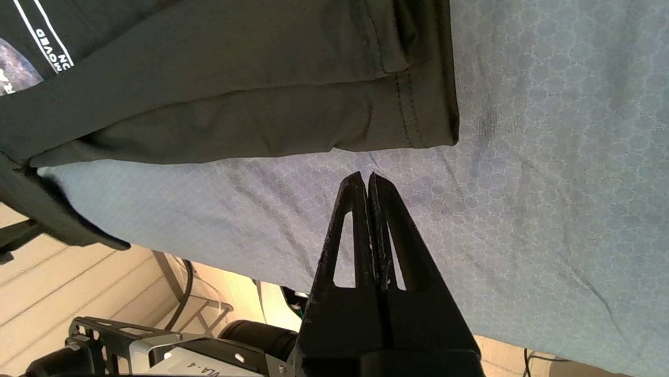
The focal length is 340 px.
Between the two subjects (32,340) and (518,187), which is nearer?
(518,187)

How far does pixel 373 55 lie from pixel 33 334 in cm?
160.7

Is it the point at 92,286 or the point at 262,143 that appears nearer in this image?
the point at 262,143

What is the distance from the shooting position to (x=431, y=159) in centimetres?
19.1

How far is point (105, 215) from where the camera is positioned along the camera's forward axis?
0.408 meters

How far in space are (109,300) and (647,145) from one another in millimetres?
1767

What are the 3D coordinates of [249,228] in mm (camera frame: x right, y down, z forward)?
(-78, 34, 295)

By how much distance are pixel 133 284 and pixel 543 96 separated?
1.785m

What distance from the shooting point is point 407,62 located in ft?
0.446

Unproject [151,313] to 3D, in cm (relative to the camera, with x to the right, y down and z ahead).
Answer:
(-90.6, 60.4, 161.7)

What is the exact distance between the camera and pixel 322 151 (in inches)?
7.87

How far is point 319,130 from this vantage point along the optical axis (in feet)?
0.630

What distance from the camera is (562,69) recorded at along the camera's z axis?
0.470 ft

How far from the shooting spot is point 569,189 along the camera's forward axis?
0.553 ft

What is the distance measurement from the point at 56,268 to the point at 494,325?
1535 mm

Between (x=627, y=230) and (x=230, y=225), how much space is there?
0.279 metres

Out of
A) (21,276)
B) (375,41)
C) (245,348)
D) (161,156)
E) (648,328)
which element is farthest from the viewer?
(21,276)

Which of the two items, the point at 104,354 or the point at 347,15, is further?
the point at 104,354

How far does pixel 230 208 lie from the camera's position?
289 mm

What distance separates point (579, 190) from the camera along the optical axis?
6.59 inches

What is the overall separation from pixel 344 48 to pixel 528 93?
88 mm

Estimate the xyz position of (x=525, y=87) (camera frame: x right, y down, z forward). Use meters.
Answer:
(0.086, -0.047, 0.153)

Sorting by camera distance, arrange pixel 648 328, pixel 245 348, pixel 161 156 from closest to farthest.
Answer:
1. pixel 648 328
2. pixel 161 156
3. pixel 245 348
